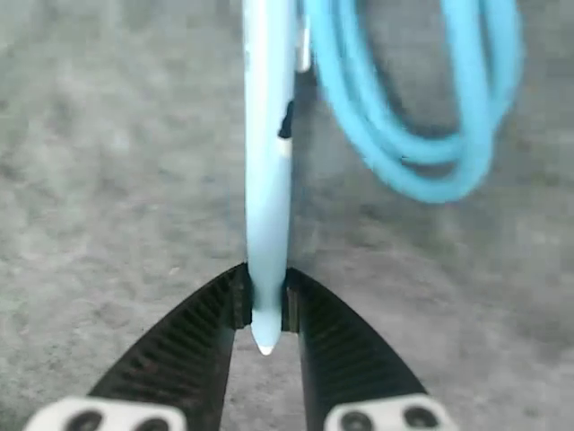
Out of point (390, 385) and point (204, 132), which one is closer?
point (390, 385)

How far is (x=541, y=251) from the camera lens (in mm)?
119

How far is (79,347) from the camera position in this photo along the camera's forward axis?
0.15 meters

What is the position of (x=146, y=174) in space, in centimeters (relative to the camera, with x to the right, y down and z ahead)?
(-4.1, -1.1, 11.2)

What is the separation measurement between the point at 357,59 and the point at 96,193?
8.0 cm

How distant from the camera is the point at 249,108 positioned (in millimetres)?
89

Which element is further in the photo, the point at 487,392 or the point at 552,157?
the point at 487,392

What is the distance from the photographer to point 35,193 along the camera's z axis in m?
0.12

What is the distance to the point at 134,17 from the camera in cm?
9.2

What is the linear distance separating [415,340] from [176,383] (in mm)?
86

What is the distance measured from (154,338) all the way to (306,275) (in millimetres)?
47

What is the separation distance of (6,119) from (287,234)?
7.9cm

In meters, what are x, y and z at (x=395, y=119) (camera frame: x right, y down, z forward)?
(0.024, -0.024, 0.099)

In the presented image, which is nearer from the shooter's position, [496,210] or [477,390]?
[496,210]

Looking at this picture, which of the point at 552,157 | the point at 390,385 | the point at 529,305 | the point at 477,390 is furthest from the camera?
the point at 477,390

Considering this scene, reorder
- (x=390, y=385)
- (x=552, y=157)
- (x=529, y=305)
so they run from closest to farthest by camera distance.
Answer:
1. (x=390, y=385)
2. (x=552, y=157)
3. (x=529, y=305)

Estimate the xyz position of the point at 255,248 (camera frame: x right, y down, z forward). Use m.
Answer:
(-0.011, 0.009, 0.111)

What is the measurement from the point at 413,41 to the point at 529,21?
0.03m

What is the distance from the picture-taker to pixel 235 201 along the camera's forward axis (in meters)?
0.12

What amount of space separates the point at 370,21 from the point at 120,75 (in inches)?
2.38

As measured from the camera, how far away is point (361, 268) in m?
0.12

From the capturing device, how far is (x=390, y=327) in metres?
0.14

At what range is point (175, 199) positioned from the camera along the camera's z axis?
0.12 metres
